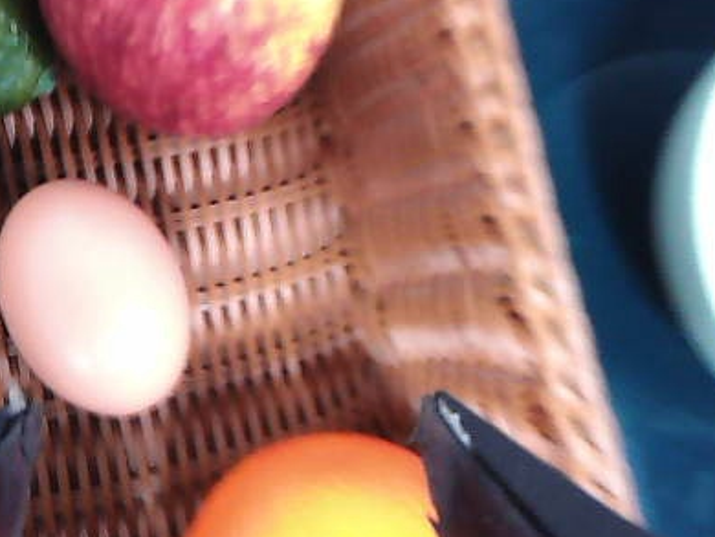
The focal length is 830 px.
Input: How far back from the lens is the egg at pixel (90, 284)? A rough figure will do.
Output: 189 millimeters
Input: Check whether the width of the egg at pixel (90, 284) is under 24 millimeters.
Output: no
